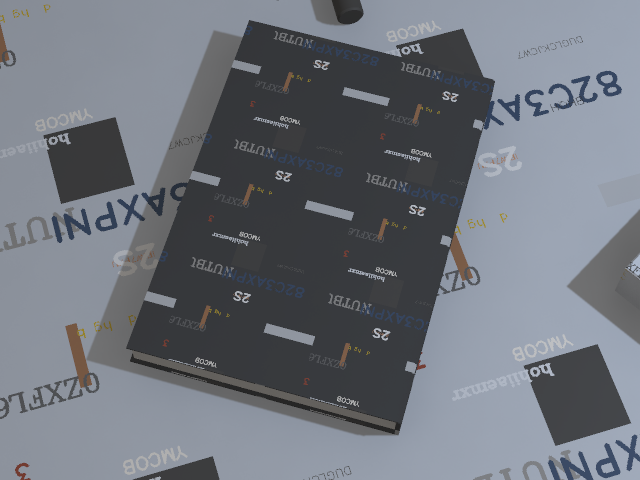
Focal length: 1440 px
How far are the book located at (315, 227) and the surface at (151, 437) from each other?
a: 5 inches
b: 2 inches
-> a
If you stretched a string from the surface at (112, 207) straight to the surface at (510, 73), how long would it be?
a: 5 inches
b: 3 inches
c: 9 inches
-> c
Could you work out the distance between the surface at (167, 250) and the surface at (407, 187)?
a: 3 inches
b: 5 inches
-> b
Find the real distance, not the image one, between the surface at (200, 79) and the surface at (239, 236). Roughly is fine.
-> 4 inches
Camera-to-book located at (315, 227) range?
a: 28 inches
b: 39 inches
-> a
